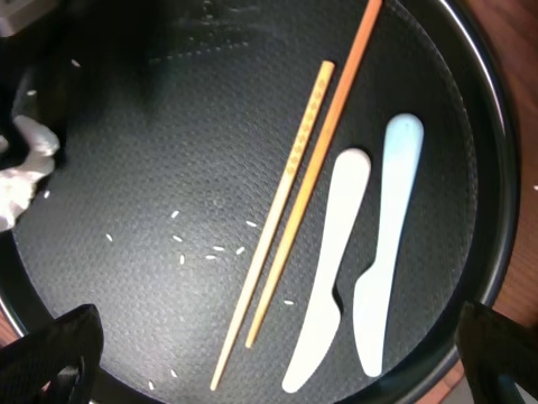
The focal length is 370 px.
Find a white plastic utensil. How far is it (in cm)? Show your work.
Pixel: (405, 130)
Edge pixels: (362, 363), (406, 114)
Span in the image = sqrt((406 - 362)^2 + (363 - 114)^2) = 253 px
Actual span ≈ 16.6 cm
Depth = focal length * actual span / span in the image = 370 * 16.6 / 253 = 24.3 cm
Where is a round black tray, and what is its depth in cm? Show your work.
Pixel: (170, 107)
Edge pixels: (34, 202), (517, 202)
Span in the image = 517 - 34 = 483 px
Actual span ≈ 32.3 cm
Depth = focal length * actual span / span in the image = 370 * 32.3 / 483 = 24.7 cm
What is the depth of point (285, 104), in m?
0.232
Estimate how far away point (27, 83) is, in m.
0.252
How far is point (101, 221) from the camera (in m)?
0.262
